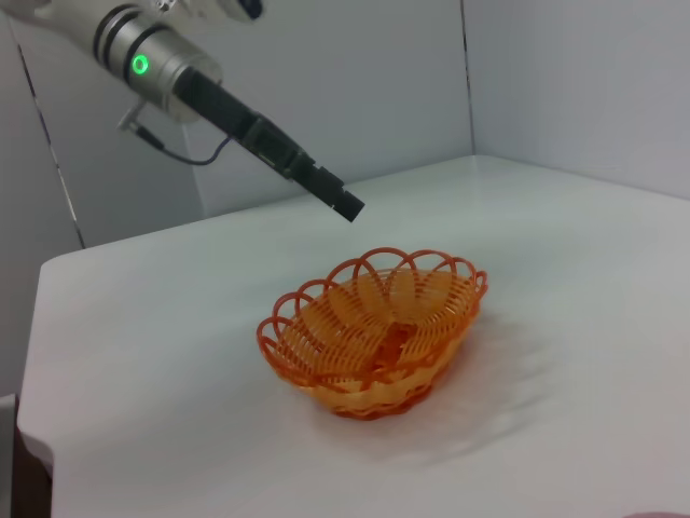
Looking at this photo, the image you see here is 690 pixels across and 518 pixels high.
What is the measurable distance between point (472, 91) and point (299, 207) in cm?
30.2

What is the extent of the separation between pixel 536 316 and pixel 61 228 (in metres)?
0.814

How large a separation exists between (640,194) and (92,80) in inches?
29.54

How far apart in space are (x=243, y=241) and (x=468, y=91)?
1.336 feet

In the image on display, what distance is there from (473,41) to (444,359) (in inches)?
24.59

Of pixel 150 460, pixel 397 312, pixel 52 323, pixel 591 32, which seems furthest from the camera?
pixel 591 32

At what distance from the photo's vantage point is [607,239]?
563 millimetres

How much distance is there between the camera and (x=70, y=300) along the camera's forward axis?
0.636 meters

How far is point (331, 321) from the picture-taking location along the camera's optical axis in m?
0.440

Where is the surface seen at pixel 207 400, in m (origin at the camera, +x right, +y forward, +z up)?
(-0.091, 0.414, -0.089)

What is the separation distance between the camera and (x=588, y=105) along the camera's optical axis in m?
0.710

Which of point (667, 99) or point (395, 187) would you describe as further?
point (395, 187)

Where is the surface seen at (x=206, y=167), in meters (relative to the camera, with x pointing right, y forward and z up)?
(-0.185, 0.835, 0.119)

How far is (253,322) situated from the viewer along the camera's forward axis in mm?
517

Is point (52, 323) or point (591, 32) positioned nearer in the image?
point (52, 323)

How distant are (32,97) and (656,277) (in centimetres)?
85.6

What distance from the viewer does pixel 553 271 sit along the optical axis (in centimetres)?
51.7

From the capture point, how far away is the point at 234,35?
2.614 feet

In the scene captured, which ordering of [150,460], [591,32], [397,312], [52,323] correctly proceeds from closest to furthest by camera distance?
[150,460] < [397,312] < [52,323] < [591,32]

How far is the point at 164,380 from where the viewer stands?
450 mm

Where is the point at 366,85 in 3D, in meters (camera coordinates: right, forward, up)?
(0.019, 0.872, 0.233)

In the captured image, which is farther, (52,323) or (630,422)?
(52,323)

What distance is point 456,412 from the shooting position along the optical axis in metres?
0.360
